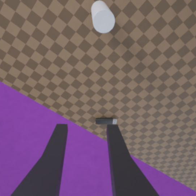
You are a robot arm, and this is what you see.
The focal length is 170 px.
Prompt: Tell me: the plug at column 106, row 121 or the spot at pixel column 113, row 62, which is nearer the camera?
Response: the spot at pixel column 113, row 62

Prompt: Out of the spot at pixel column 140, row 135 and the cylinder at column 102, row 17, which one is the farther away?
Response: the spot at pixel column 140, row 135

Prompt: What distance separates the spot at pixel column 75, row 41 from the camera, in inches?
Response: 10.4 in

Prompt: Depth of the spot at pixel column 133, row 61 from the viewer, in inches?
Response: 11.5 in

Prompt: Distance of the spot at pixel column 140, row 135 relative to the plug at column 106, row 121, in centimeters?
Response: 10.7 cm

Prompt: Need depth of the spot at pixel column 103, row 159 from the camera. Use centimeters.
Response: 188.8 cm

